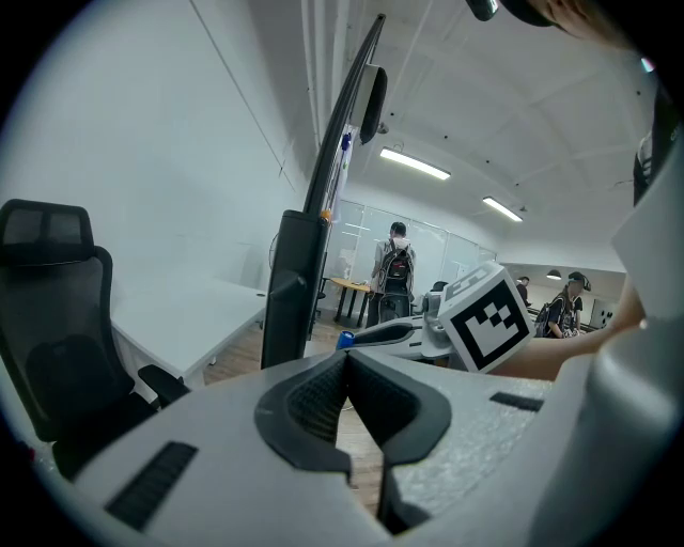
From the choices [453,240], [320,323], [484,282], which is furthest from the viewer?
[453,240]

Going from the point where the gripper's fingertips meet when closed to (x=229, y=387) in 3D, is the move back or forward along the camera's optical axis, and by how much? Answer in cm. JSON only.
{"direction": "back", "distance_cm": 5.5}

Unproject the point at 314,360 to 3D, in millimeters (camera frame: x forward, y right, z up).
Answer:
(90, -17, -54)

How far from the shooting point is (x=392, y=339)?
196mm

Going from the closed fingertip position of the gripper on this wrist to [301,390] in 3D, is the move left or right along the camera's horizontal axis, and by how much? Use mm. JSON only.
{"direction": "left", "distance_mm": 27}

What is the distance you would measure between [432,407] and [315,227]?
128 millimetres

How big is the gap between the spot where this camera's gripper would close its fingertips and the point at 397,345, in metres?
0.060

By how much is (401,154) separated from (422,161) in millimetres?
376

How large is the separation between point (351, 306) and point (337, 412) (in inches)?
123.52

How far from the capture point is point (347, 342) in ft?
0.620

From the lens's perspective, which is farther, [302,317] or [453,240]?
[453,240]

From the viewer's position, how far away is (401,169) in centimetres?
331.5

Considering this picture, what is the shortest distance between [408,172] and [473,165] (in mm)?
1510

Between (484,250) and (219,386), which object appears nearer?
(219,386)

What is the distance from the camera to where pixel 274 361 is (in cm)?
12.7

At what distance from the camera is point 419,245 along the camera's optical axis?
11.562 feet

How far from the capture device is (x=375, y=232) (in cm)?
345.5

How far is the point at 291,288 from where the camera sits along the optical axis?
0.110 m

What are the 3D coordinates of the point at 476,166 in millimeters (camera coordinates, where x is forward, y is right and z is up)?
(2547, 2914, 2331)

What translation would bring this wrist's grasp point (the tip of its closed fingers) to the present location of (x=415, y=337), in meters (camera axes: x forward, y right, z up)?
(0.039, 0.065, -0.012)

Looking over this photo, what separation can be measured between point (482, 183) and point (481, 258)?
6.408 ft

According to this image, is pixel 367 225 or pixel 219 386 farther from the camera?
pixel 367 225

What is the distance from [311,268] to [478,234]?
16.808 feet

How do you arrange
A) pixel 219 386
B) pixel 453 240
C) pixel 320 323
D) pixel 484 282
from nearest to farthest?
pixel 219 386 → pixel 484 282 → pixel 320 323 → pixel 453 240

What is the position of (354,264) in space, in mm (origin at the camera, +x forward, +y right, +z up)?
(3469, 246, 172)

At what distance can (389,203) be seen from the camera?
134.63 inches

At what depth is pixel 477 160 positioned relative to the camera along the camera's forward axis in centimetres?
242.7
